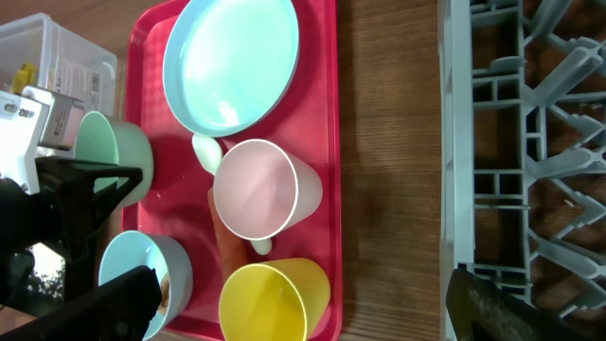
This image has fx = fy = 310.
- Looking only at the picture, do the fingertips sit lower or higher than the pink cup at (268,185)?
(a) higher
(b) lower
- (b) lower
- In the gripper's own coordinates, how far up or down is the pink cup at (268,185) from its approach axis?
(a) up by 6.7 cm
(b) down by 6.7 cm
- (b) down by 6.7 cm
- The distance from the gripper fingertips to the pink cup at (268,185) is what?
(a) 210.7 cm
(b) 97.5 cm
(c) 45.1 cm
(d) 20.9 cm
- (d) 20.9 cm
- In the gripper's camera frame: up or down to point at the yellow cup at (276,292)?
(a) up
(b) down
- (b) down
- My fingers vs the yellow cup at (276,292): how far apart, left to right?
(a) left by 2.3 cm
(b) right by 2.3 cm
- (a) left by 2.3 cm
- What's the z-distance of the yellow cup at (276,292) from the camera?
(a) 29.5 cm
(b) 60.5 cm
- (a) 29.5 cm
